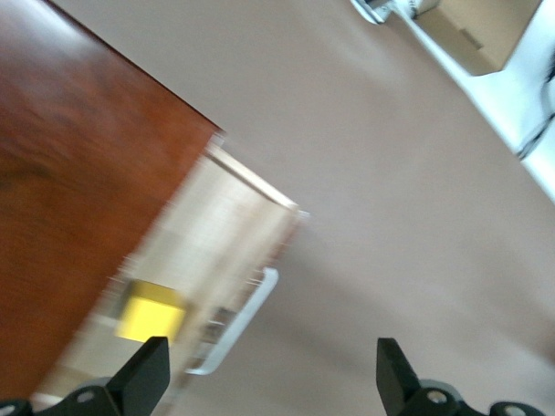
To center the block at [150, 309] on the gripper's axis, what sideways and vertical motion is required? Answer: You'd move 6.0 inches to the left and 2.2 inches down.
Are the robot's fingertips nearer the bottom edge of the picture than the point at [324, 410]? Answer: No.
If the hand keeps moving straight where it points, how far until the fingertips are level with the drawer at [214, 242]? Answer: About 15.7 inches, forward only.
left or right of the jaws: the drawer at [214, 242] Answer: The drawer at [214, 242]? left.
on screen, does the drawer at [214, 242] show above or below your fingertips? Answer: The drawer at [214, 242] appears above the fingertips in the image.
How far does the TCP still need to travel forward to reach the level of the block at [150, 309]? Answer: It's 9.0 inches.
